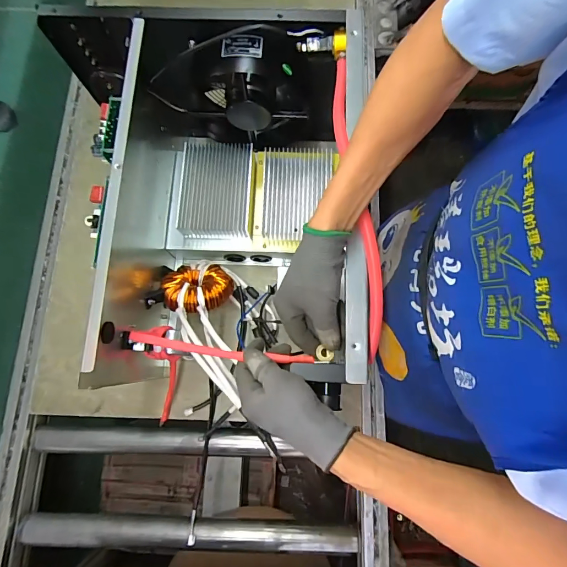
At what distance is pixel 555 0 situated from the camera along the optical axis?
0.777ft

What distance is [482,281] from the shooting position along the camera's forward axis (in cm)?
29.2

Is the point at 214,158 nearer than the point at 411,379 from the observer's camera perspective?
No

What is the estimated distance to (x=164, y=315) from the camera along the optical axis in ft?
2.239

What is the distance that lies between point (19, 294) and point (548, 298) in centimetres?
86.8

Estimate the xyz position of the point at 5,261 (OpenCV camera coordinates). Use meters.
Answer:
(-0.569, -0.047, 0.761)

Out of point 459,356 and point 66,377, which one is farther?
point 66,377

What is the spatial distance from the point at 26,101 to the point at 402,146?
0.849 meters

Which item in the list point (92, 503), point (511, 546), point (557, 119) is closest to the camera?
point (557, 119)

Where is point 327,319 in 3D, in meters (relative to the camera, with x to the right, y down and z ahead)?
(0.048, 0.039, 0.403)

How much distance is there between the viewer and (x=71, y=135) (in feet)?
2.608

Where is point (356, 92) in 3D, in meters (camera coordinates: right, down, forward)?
(0.114, -0.297, 0.562)

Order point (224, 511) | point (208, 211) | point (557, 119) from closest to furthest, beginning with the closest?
point (557, 119)
point (208, 211)
point (224, 511)

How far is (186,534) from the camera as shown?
0.660 metres

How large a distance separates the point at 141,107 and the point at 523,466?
70.0cm

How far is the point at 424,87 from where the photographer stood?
0.340 metres

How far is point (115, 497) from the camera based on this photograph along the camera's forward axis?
3.390 feet

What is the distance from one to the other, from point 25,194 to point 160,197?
36.8 centimetres

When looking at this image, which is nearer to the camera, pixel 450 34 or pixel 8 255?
pixel 450 34

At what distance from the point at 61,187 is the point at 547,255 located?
85.5cm

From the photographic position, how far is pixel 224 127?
0.751 meters

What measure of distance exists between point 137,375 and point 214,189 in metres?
0.356

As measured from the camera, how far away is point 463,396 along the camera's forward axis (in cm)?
31.9
